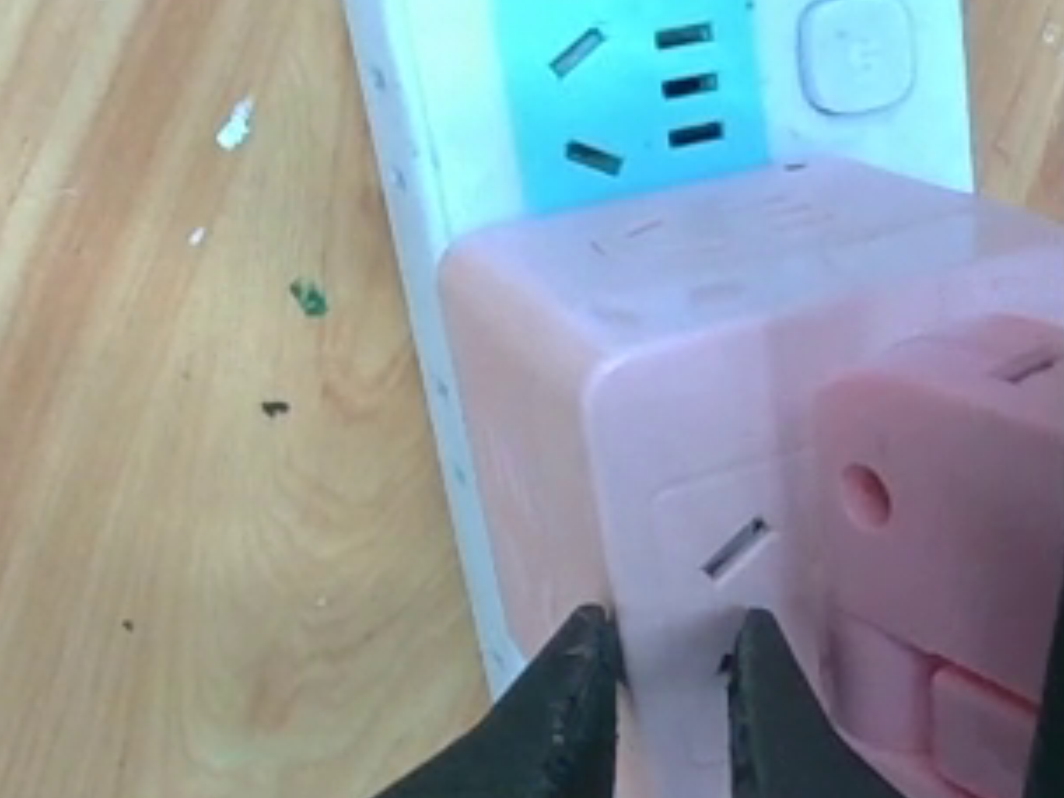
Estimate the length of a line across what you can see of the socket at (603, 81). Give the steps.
Real size ≈ 3.3 cm
Edges: (510, 97), (758, 56)
Size in pixels = √((758 - 510)² + (97 - 56)²) = 251 px
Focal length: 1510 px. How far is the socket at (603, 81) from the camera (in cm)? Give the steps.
Depth = focal length × real size / size in pixels = 1510 × 3.3 / 251 = 19.9 cm
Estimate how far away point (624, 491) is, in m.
0.143
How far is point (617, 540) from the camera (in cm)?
14.4
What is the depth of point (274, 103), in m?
0.201
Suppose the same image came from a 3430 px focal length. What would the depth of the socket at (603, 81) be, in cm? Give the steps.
Depth = focal length × real size / size in pixels = 3430 × 3.3 / 251 = 45.1 cm
